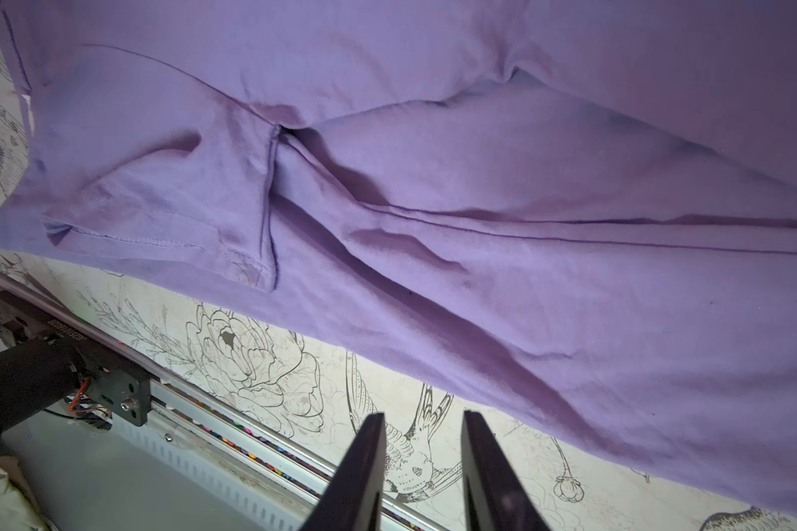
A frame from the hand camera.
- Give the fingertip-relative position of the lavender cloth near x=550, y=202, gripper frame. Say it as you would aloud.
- three inches right, two inches up, three inches forward
